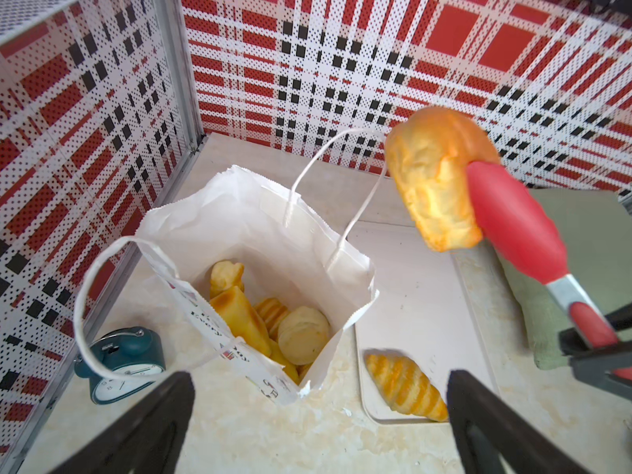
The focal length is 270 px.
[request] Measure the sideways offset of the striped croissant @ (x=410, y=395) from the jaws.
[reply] Right 14.5 cm.
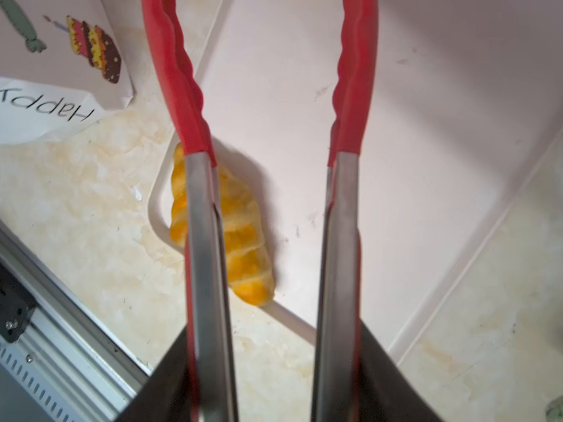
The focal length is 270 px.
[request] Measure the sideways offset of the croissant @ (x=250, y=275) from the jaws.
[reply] Left 1.8 cm.
